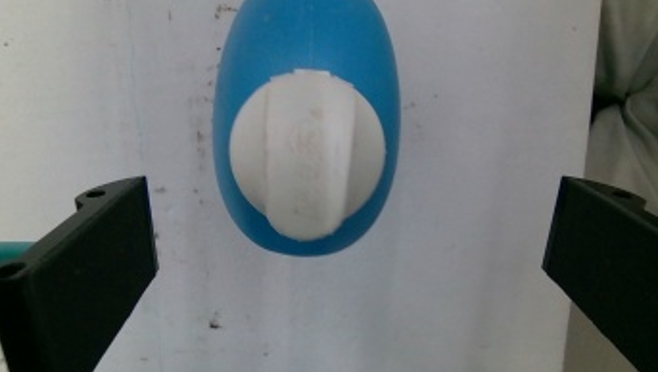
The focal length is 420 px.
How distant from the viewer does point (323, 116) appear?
3.21 inches

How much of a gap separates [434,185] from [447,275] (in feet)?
0.216

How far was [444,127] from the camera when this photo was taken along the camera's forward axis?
0.279m

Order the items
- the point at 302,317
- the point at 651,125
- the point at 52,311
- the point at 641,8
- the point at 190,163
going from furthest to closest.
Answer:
the point at 651,125, the point at 641,8, the point at 302,317, the point at 190,163, the point at 52,311

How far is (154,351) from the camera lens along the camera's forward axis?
294 mm

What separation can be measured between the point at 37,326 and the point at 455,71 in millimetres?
266

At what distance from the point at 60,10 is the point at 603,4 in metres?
0.457

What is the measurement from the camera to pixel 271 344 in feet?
0.979

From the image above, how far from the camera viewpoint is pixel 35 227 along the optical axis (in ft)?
0.893

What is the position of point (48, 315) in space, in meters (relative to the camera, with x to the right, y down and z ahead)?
(-0.043, 0.020, 0.061)

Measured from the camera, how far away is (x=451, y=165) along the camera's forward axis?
0.284m

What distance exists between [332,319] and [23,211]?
0.223 meters

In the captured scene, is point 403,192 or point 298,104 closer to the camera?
point 298,104

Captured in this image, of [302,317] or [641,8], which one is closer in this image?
[302,317]

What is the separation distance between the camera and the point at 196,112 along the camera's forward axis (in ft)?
0.874

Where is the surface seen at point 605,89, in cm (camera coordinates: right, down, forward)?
(31.2, -11.0, 47.9)

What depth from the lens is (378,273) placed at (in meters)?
0.294

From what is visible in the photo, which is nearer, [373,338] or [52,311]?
[52,311]

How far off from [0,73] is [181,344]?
0.706 ft

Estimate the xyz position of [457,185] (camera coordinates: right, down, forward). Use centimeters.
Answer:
(8.7, -0.1, 28.6)

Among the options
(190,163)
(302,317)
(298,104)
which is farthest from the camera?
(302,317)

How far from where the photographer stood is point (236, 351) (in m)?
0.298

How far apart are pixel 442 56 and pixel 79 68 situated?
23.2 cm
